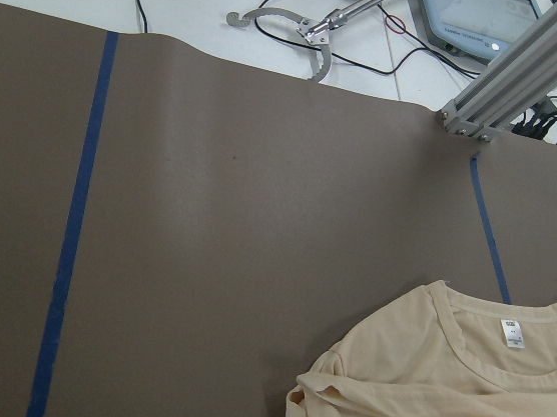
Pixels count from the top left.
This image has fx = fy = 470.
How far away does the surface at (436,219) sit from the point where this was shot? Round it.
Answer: 19 inches.
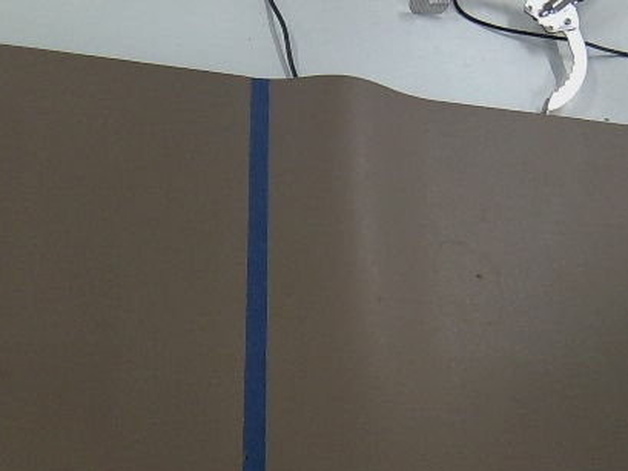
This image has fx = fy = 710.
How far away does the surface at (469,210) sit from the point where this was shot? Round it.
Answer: 16 inches.
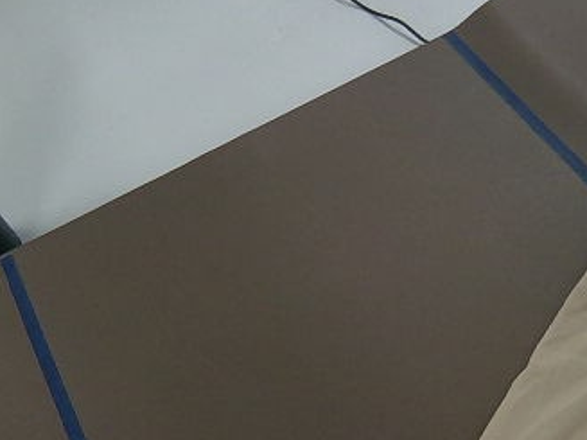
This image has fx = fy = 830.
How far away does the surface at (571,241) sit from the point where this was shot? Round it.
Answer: 23 inches.
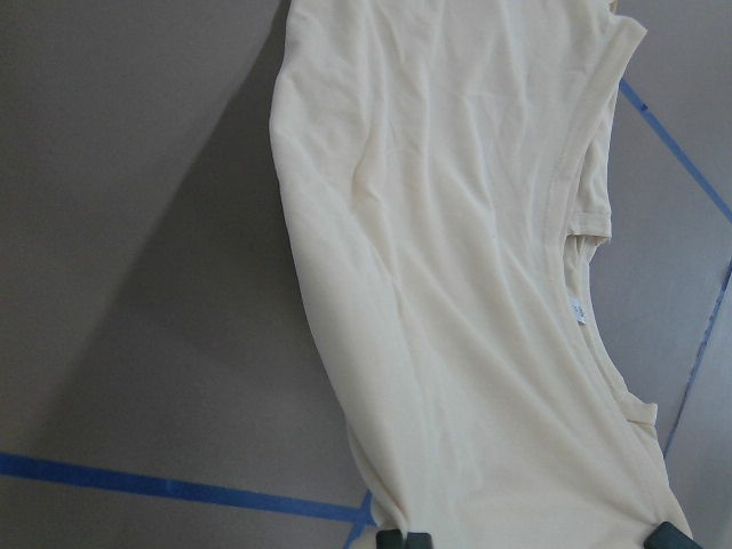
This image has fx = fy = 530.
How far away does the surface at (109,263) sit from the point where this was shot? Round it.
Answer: 11 inches.
